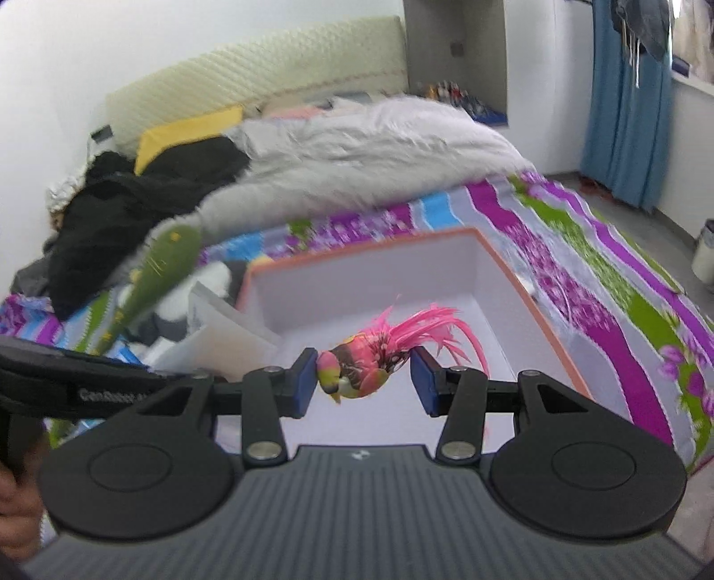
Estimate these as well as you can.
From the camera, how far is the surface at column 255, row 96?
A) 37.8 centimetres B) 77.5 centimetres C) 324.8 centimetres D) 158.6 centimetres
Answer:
D) 158.6 centimetres
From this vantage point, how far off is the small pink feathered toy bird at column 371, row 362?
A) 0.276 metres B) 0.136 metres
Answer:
B) 0.136 metres
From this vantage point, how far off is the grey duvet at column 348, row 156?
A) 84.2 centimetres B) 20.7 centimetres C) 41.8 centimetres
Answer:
A) 84.2 centimetres
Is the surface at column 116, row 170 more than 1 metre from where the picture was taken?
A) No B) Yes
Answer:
B) Yes
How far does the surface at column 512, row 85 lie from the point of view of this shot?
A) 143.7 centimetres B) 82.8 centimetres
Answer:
A) 143.7 centimetres
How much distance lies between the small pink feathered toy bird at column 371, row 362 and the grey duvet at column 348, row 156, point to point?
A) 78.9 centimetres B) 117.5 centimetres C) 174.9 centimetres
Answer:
A) 78.9 centimetres
